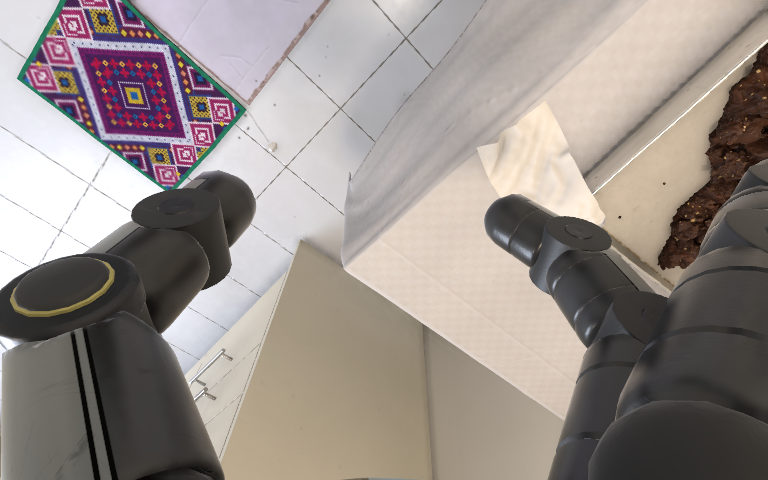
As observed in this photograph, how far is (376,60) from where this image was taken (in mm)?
1039

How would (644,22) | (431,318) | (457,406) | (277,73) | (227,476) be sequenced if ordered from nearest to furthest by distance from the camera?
1. (644,22)
2. (431,318)
3. (227,476)
4. (277,73)
5. (457,406)

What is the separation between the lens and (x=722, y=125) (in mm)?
353

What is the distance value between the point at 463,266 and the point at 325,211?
2.916 feet

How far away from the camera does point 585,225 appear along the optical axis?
0.453 feet

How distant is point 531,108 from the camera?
0.36 metres

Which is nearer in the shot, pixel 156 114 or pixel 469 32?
pixel 469 32

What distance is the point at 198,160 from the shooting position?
3.950ft

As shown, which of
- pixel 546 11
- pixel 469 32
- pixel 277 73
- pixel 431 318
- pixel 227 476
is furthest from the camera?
pixel 277 73

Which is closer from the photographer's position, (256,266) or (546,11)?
(546,11)

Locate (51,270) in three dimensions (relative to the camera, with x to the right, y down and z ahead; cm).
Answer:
(-7.5, 0.7, 9.1)

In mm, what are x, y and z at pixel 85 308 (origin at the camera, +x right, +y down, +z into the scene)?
(-65, 15, 87)

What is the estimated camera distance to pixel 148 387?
7.4 cm

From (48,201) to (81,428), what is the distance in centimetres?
163.4

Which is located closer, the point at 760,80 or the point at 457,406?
the point at 760,80

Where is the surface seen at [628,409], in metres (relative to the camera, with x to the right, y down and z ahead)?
(0.034, 0.024, 0.056)

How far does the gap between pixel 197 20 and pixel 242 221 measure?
1088 mm

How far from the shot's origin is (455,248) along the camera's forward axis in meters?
0.45

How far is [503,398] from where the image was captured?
106.7cm

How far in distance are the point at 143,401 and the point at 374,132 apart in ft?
3.70

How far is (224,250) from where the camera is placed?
13.5 centimetres

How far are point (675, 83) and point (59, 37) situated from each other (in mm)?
1334

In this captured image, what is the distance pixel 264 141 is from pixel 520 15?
915 mm
